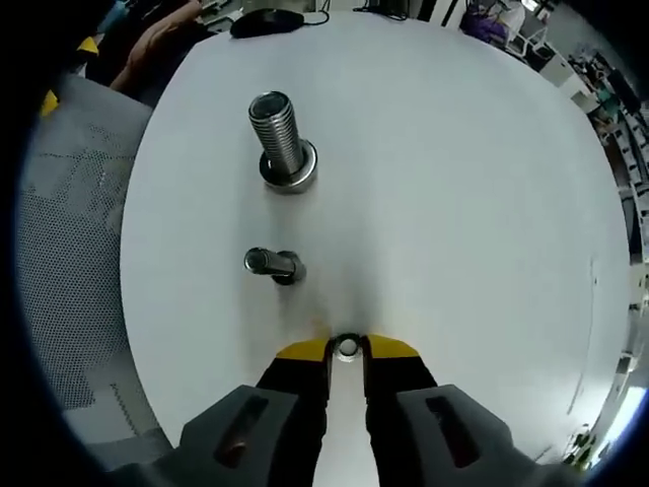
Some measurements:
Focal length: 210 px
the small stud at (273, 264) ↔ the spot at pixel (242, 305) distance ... 7.0 cm
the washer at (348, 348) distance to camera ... 12.0 cm
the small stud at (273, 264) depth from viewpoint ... 7.7 cm
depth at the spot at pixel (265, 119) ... 7.3 cm
